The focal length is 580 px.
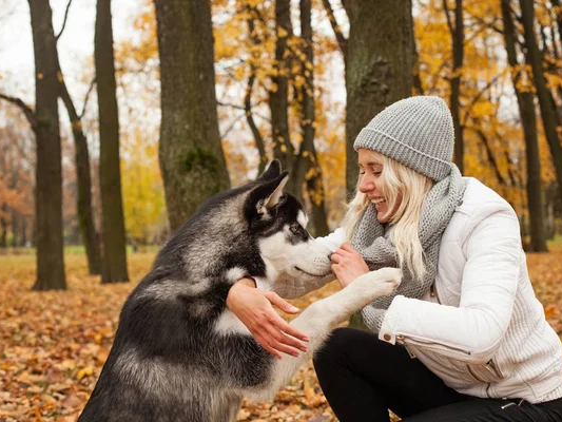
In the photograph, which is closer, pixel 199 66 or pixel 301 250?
pixel 301 250

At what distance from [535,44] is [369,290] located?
14.7 meters

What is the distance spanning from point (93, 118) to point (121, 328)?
1280 inches

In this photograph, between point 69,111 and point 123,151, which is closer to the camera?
point 69,111

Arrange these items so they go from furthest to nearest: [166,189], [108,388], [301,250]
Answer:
1. [166,189]
2. [301,250]
3. [108,388]

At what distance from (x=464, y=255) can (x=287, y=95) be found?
1460 cm

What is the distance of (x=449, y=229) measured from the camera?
9.55 ft

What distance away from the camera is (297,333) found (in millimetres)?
2813

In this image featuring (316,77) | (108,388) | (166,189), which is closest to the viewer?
(108,388)

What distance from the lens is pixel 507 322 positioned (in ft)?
8.33

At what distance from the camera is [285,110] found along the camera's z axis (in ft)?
54.5

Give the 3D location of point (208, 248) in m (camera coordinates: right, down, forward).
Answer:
(-0.41, 0.21, 3.25)

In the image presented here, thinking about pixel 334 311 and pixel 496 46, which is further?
pixel 496 46

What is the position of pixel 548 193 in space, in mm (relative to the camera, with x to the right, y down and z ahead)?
(20594, -1337, 44302)

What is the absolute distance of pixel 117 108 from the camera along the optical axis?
1487 cm

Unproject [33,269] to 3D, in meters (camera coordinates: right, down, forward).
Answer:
(-10.10, 2.39, 23.90)

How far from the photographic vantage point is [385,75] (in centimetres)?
546

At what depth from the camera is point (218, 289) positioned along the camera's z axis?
10.4 ft

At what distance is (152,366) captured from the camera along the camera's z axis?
2929mm

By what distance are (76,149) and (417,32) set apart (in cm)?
1187

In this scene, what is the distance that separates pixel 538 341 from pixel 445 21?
19538 mm

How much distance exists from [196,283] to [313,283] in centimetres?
83

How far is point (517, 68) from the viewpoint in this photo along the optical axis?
656 inches
